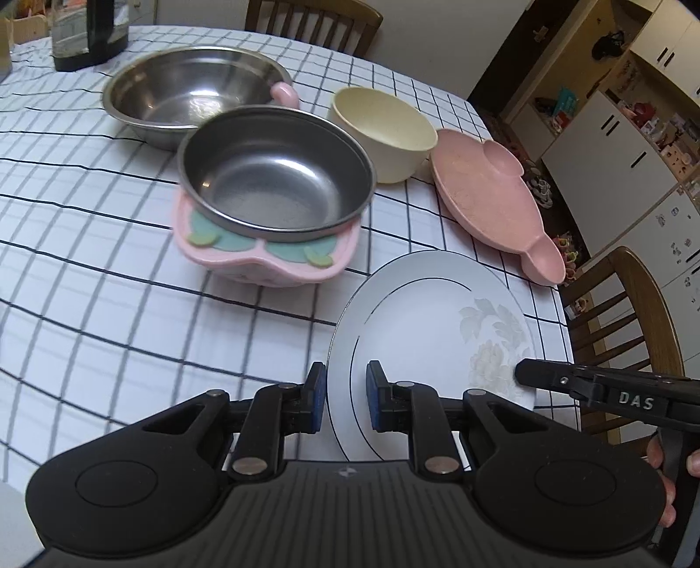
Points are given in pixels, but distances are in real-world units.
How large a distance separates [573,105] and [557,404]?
2867mm

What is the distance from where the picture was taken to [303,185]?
0.23 meters

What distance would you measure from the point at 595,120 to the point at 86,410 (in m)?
2.63

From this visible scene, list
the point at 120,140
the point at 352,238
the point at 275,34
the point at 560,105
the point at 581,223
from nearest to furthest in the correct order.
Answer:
the point at 352,238 < the point at 120,140 < the point at 275,34 < the point at 581,223 < the point at 560,105

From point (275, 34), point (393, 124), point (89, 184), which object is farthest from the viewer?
point (275, 34)

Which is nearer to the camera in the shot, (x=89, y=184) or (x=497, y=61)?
(x=89, y=184)

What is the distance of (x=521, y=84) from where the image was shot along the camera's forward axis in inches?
88.02

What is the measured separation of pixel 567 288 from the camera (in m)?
0.66

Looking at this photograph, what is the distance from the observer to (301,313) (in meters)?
0.22

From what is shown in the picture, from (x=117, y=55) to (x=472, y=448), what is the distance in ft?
1.99

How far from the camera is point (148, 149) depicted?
24.4cm

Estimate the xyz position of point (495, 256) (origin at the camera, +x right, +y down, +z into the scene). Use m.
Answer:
(0.157, -0.037, 0.320)

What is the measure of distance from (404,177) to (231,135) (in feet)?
0.57

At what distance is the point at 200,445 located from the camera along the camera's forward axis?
0.07 meters

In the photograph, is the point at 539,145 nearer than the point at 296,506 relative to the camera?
No

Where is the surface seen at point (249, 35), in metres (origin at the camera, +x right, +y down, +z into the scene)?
(-0.170, -0.452, 0.427)

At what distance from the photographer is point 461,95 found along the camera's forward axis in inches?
43.00

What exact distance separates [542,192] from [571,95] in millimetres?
1051

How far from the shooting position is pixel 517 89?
229.4 cm

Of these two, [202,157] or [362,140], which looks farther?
[362,140]

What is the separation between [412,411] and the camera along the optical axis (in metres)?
0.09

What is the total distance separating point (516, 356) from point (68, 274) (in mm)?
318

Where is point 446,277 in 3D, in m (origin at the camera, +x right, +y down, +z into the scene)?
(0.063, -0.009, 0.198)
